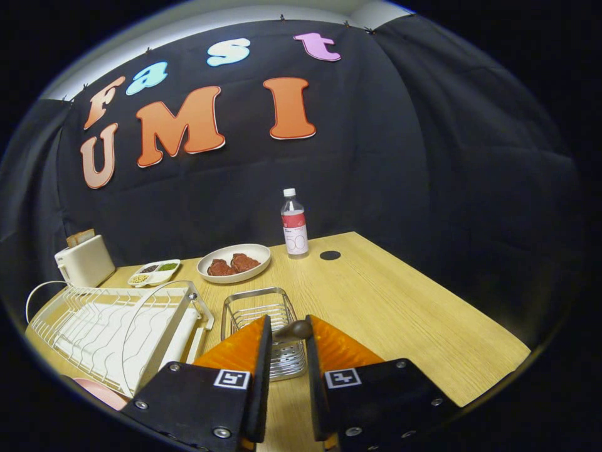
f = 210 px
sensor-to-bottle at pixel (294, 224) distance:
47.4 centimeters
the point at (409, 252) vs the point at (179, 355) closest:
The point at (179, 355)
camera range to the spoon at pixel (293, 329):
10.9 centimeters
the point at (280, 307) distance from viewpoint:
30.0 centimeters
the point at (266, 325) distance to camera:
12.1 centimeters
